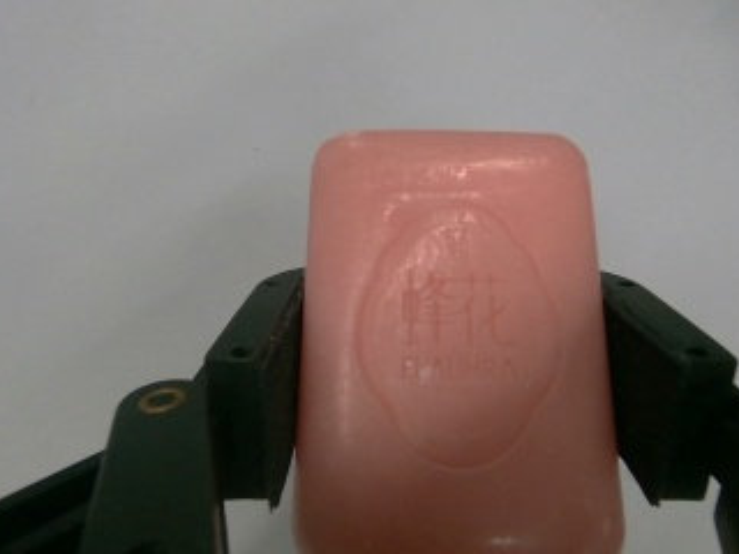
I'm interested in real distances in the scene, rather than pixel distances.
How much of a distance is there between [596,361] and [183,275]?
120 millimetres

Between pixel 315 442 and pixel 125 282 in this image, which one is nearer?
pixel 315 442

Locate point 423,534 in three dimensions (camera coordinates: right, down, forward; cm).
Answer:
(0.8, 3.8, 7.3)

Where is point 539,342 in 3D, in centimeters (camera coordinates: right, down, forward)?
(2.7, 1.0, 7.8)

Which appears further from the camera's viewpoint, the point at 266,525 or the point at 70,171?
the point at 70,171

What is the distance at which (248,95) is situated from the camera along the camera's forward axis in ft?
0.579

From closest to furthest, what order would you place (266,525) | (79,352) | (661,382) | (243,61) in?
(661,382) → (266,525) → (79,352) → (243,61)

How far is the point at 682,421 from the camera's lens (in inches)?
2.65

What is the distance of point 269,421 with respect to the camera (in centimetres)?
7.2

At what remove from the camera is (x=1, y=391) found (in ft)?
0.473

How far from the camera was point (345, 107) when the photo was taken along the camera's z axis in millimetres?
175

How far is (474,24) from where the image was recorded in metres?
0.186

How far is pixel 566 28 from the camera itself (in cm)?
18.6

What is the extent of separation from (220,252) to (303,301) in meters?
0.078

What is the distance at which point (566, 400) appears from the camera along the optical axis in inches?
3.03

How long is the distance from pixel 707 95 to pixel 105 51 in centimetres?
21.8

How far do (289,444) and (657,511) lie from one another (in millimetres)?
105

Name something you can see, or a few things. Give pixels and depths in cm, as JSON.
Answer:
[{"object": "pink soap bar", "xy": [456, 347], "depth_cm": 7.8}]
